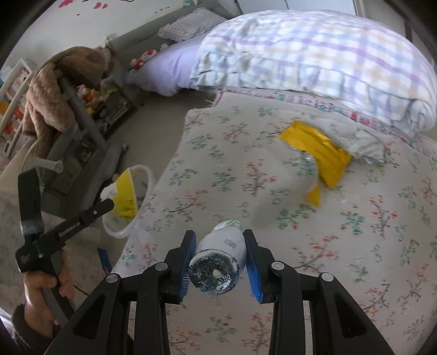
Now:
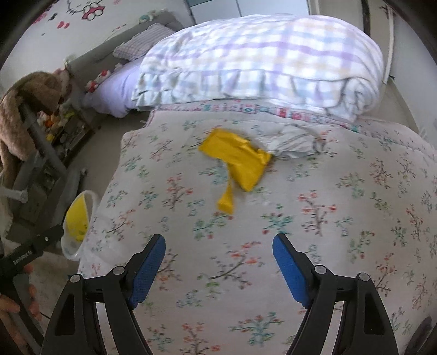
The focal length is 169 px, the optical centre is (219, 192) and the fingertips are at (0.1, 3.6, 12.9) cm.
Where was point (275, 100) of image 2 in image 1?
[350, 103]
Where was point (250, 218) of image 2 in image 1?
[331, 214]
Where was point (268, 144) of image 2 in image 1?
[349, 146]
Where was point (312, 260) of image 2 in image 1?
[375, 259]
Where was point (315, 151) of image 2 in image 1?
[384, 160]
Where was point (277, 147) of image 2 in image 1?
[357, 151]
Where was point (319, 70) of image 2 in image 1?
[392, 85]
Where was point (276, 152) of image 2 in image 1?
[356, 155]
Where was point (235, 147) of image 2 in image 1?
[318, 142]
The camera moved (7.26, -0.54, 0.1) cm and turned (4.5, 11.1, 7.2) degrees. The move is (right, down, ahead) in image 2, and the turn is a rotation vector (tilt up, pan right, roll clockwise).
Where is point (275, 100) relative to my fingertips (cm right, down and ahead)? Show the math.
In image 1: (350, 103)
Lens distortion: too large to triangulate
Depth by eye: about 25.8 cm
Right of the camera: about 9.9 cm
Down from the camera: about -16.5 cm
From the fingertips = (right, down, depth) - fingertips = (9.9, -16.5, 25.8) - (0.1, 3.6, 12.9) = (9.8, -20.1, 12.9) cm
If I closed now, would that point be between the fingertips? no
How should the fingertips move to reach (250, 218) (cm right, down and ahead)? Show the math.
In image 1: (331, 214)
Lens distortion: too large to triangulate
Depth by eye: about 20.4 cm
Right of the camera: about 3.8 cm
Down from the camera: about 3.3 cm
From the fingertips = (right, down, depth) - fingertips = (3.8, 3.3, 20.4) - (0.1, 3.6, 12.9) = (3.7, -0.3, 7.5) cm
If I closed now, would that point be between the fingertips? no
